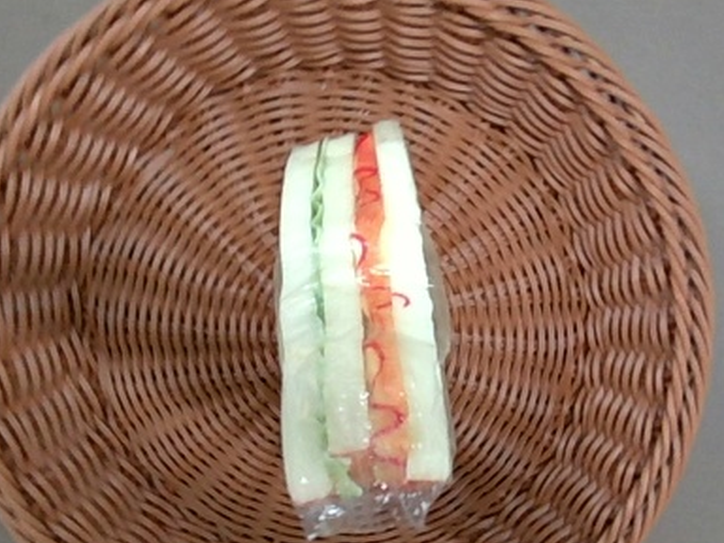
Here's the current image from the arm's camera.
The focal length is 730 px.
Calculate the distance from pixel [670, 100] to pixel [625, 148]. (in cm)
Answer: About 7.6 centimeters.
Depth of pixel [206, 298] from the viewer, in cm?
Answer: About 31.9 centimeters.
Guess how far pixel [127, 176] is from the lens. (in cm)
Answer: About 31.7 centimeters.
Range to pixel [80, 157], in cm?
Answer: About 29.7 centimeters.
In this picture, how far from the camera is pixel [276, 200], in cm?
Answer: About 31.4 centimeters.
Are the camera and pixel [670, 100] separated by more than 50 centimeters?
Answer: No.
